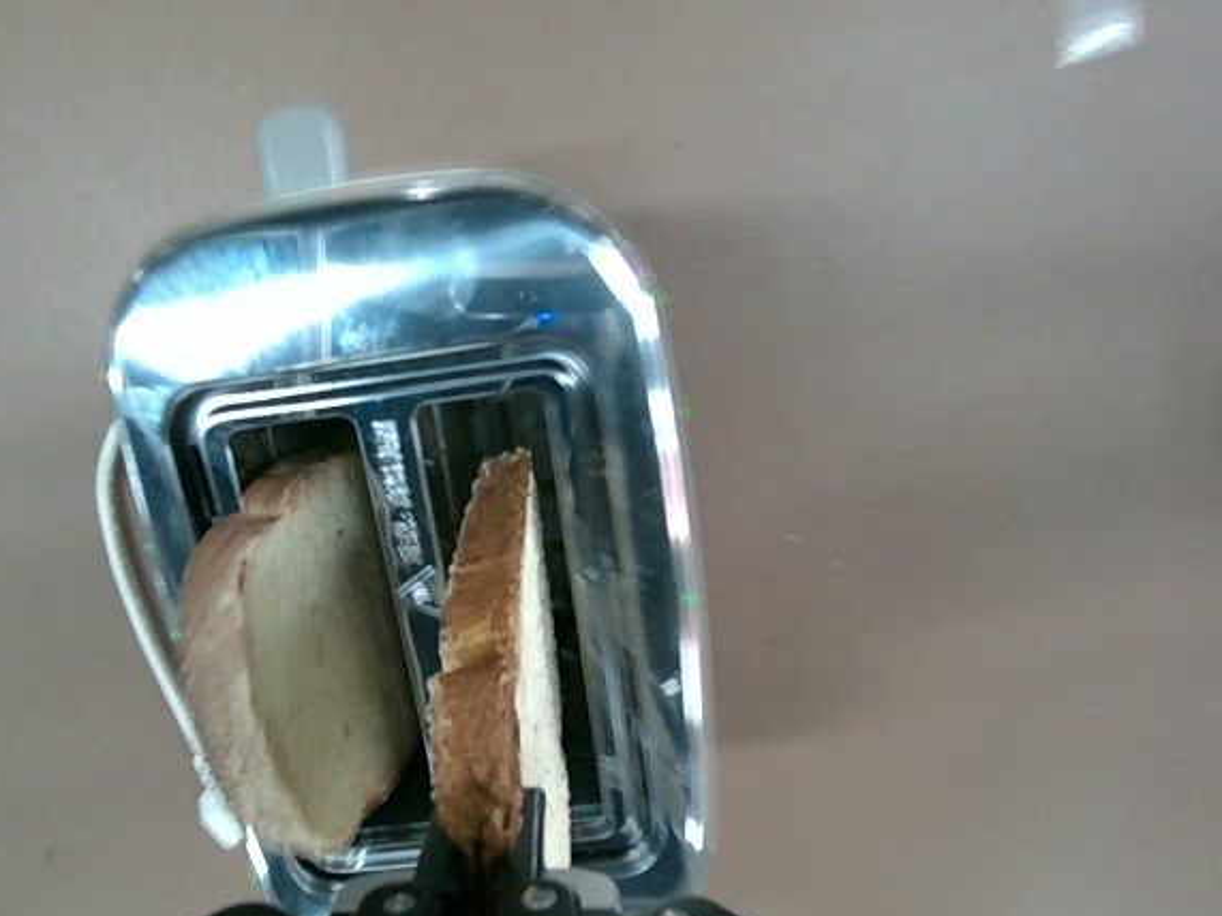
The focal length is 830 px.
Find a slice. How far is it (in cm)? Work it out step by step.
Position in the image: (292, 658)
Endpoints: (253, 484), (333, 850)
Size in the image = √((333 - 253)² + (850 - 484)²) = 375 px
Physical size ≈ 10.2 cm
Depth = focal length · physical size / size in the image = 830 · 10.2 / 375 = 22.6 cm
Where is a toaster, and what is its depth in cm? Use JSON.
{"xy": [431, 322], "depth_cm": 20.6}
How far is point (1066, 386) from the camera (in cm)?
38.5
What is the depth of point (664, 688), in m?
0.239
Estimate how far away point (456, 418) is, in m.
0.220
